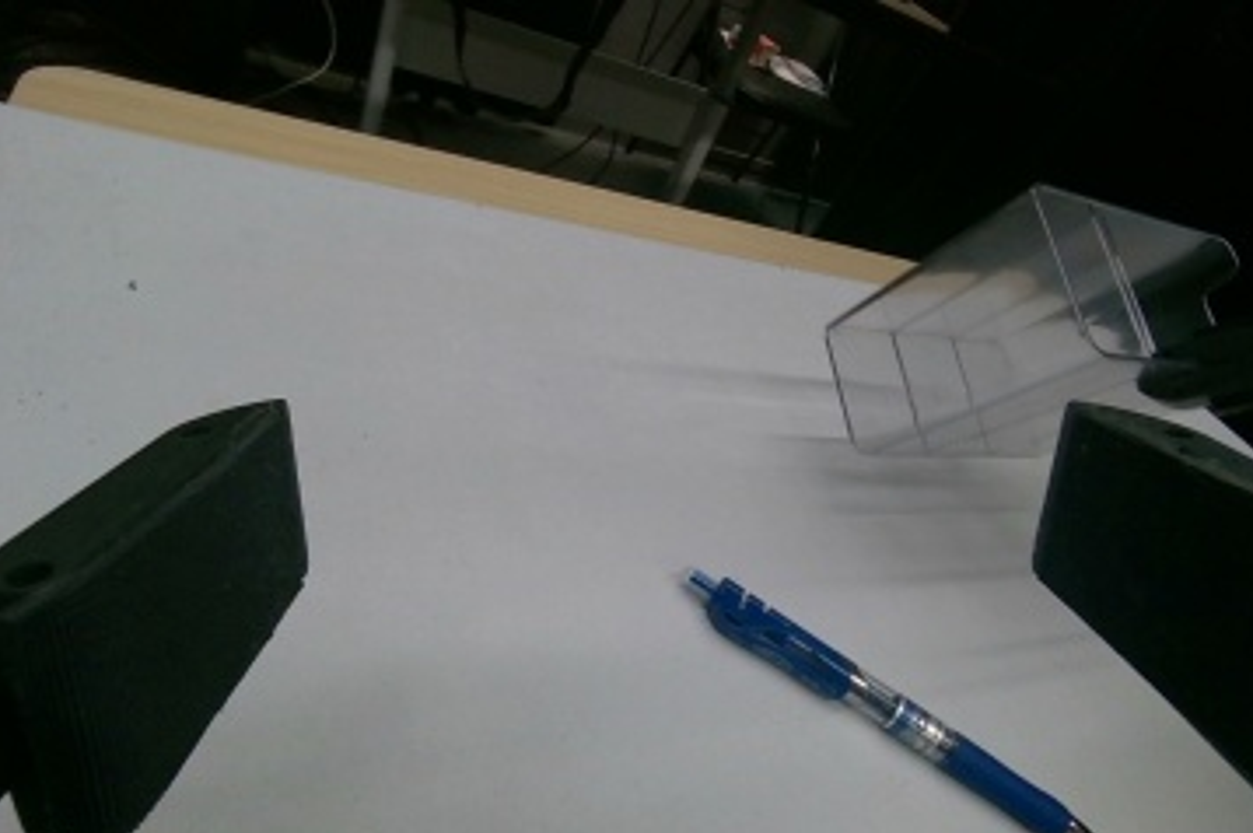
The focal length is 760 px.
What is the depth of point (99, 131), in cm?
31.1
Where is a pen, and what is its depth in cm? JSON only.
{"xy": [873, 701], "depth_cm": 23.8}
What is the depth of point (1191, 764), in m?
0.284
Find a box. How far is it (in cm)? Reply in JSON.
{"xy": [1013, 323], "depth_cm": 27.0}
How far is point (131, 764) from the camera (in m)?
0.061
